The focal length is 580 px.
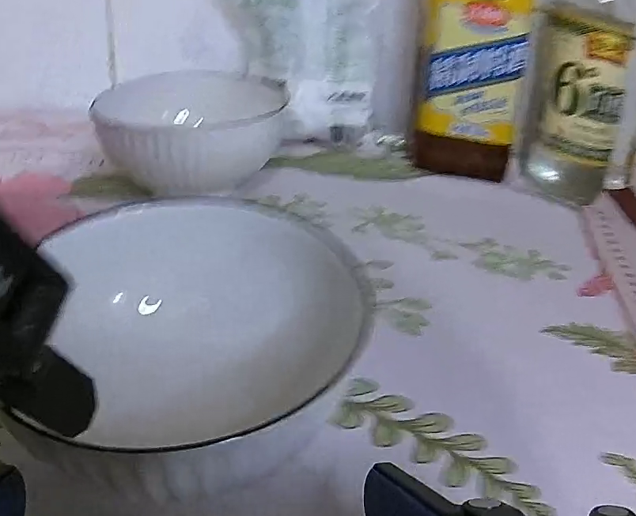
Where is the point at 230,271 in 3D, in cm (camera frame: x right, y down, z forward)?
(-3.2, 0.5, 21.5)

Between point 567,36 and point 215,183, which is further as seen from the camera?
point 567,36

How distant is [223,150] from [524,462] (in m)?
0.213

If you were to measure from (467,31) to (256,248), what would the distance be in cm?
25.1

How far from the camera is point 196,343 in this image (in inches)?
8.27

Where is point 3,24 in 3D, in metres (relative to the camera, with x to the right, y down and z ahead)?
(-0.272, -0.226, 0.456)

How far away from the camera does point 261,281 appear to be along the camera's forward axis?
0.211 metres

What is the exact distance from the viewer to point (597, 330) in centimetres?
28.4

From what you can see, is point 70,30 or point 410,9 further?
point 70,30

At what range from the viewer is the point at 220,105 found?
0.384 meters

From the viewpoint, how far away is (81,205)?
34.1cm

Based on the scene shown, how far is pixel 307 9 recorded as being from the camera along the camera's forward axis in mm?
403

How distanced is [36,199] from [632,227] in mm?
417

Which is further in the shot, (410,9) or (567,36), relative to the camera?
(410,9)

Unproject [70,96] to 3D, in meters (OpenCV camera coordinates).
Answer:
(-0.217, -0.153, 0.491)

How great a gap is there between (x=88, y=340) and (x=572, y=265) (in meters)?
0.278

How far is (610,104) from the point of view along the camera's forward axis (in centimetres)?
37.7

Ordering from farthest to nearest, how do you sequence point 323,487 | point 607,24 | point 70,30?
point 70,30, point 607,24, point 323,487

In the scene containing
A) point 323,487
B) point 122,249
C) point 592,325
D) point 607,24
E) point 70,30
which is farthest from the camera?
point 70,30

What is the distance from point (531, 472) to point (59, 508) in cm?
16.8

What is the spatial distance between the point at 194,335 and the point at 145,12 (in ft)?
1.129

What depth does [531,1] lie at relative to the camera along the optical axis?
1.171 feet

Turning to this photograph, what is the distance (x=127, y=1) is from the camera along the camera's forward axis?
17.41 inches
